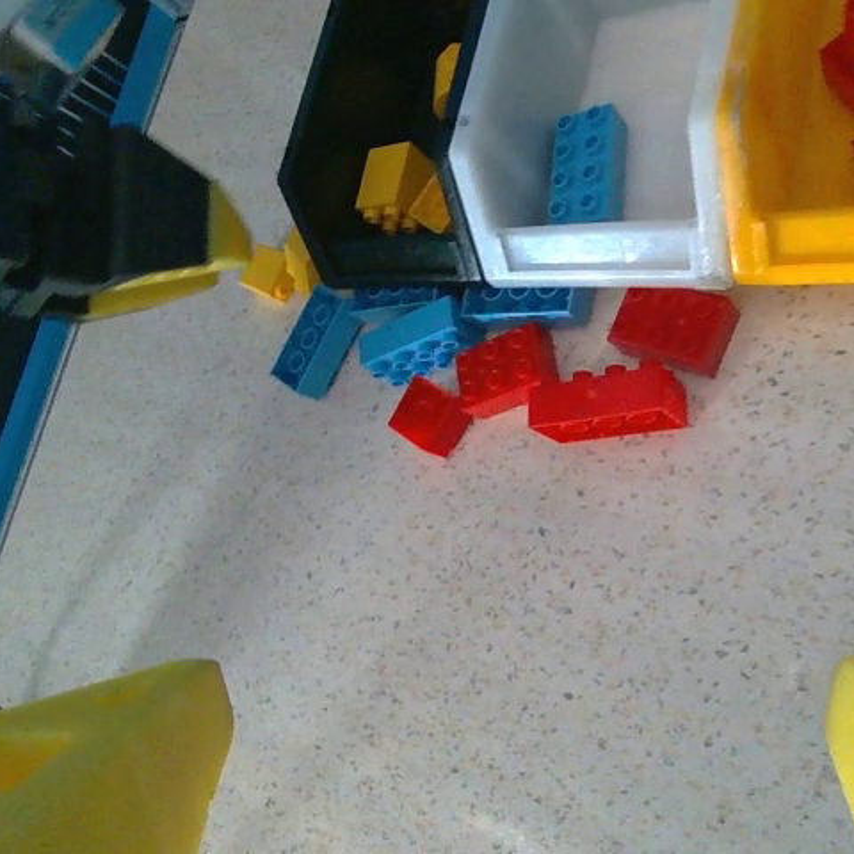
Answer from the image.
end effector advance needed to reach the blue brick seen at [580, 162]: 11.8 in.
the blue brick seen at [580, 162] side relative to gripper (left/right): Right.
